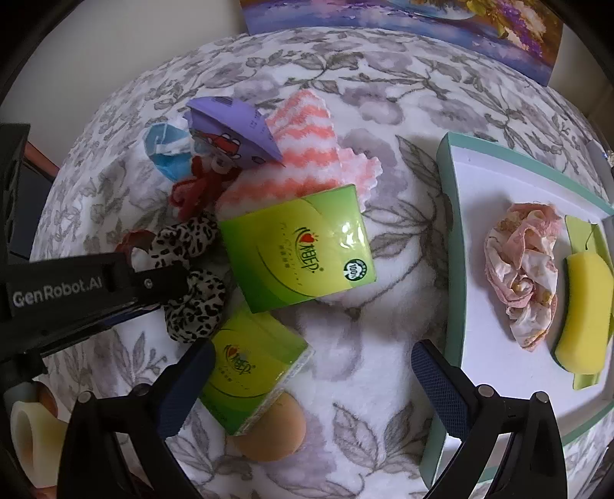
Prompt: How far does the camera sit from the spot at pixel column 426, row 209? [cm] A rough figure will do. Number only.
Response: 14

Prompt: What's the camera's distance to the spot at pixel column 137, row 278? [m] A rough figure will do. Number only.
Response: 0.09

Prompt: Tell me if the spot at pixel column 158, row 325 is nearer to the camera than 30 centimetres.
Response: Yes

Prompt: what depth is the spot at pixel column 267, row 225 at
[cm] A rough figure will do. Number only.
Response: 10

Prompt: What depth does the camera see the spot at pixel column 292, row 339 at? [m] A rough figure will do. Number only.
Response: 0.11

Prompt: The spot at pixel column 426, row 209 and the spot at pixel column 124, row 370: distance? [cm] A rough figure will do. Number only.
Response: 28

